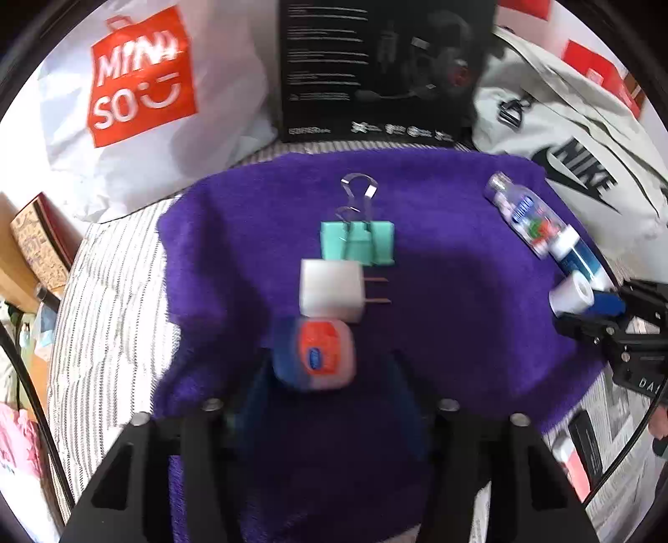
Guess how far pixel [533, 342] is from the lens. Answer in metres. 0.130
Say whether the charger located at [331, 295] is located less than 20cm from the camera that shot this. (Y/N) Y.
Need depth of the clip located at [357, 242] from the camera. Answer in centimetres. 14.6
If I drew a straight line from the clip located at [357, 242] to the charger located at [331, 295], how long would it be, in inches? 1.8
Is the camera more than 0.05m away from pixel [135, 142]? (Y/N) Y.
